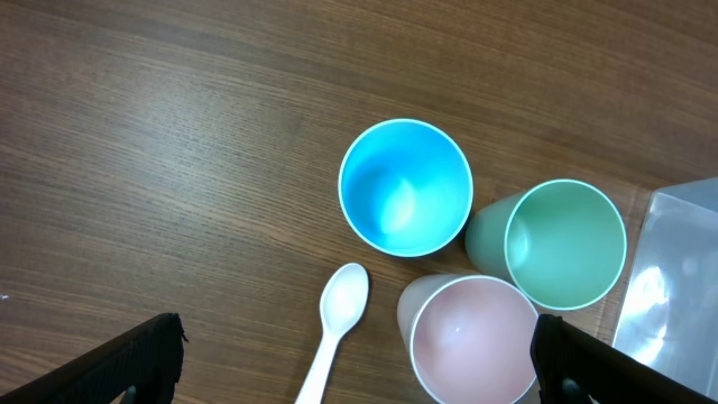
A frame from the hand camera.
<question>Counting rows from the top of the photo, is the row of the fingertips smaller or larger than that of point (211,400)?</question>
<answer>Smaller</answer>
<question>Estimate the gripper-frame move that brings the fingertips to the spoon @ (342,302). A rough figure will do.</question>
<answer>1 centimeter to the left / 11 centimeters down / 14 centimeters forward</answer>
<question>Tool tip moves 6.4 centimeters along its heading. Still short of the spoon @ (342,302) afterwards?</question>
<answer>Yep</answer>
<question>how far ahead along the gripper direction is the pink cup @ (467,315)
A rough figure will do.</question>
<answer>About 12 centimeters</answer>
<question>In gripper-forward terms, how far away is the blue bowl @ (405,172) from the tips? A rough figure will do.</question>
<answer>About 19 centimeters</answer>
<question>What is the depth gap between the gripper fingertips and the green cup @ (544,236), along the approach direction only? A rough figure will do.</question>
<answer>About 17 centimeters</answer>
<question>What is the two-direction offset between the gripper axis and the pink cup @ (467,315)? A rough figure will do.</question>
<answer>8 centimeters to the right / 11 centimeters down</answer>
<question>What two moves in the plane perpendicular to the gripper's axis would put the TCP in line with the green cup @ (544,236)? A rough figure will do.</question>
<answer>14 centimeters to the right / 7 centimeters down</answer>
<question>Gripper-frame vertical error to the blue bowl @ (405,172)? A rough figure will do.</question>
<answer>3 centimeters down</answer>
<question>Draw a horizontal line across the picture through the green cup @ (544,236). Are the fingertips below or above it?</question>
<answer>Below</answer>
